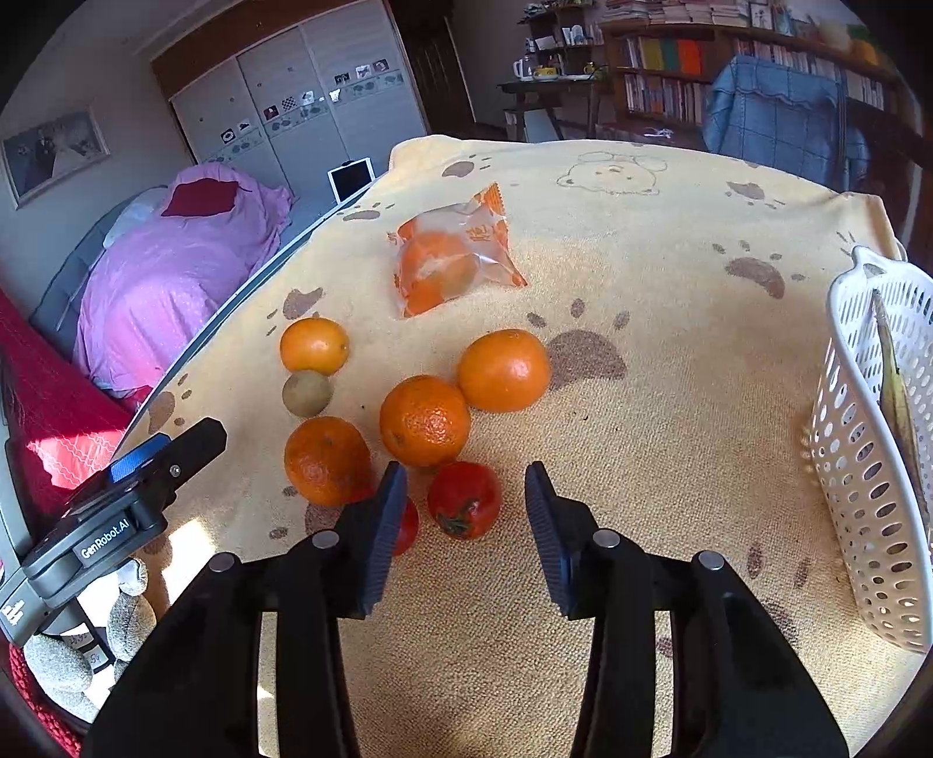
Guess how far the kiwi near (306,393) is from the lens. Report lengths in centimetres. 18.6 cm
The red tomato near (465,495): how wide? Report lengths in centimetres. 2.7 cm
What's the depth to the red tomato near (465,495)? Report lengths in centimetres. 12.4 cm
